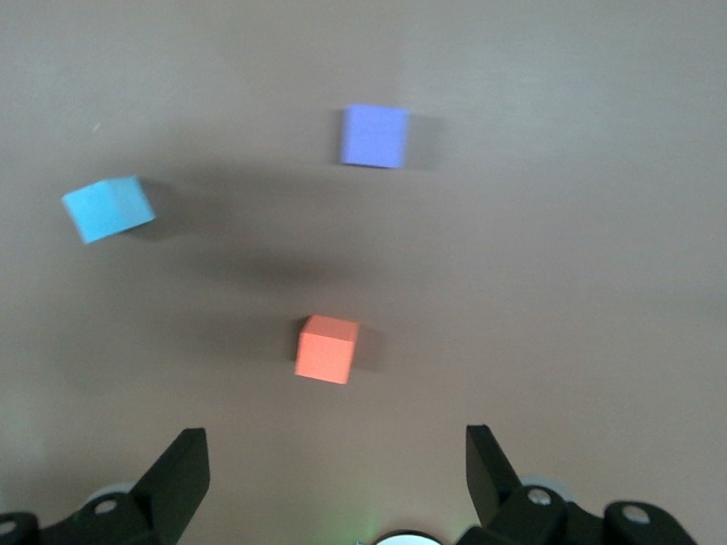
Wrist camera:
> Should the blue block near column 107, row 207 be moved right or left so that it lands in the horizontal middle of the photo?
Right
> right or left: where does the blue block near column 107, row 207 have to go to get to the orange block near column 326, row 345?
Right
> Starting from the orange block near column 326, row 345, which way in the image do you go to reach the blue block near column 107, row 207: up or down?
Up
> Given a 0.04 m finger opening, is the orange block near column 326, row 345 narrow enough?
Nope
